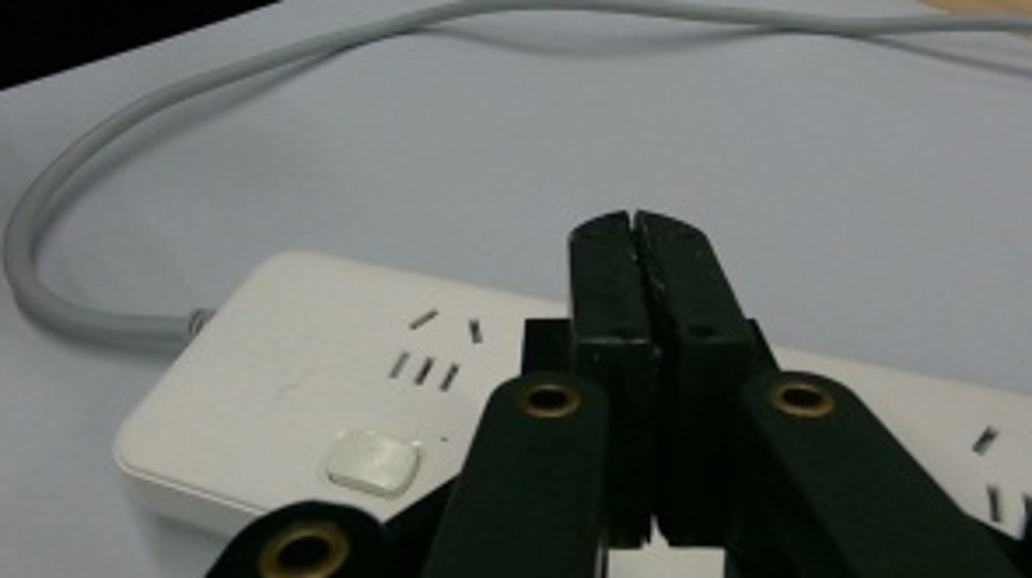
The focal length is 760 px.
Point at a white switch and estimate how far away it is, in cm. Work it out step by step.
Pixel: (372, 460)
Opposite edges: (365, 492), (381, 434)
Span in the image = √((381 − 365)² + (492 − 434)²) = 60 px
Real span ≈ 1.2 cm
Distance from the camera = focal length × real span ÷ span in the image = 760 × 1.2 ÷ 60 = 15.2 cm
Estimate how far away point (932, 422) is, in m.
0.156
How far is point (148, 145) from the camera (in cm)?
29.2
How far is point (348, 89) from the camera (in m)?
0.318
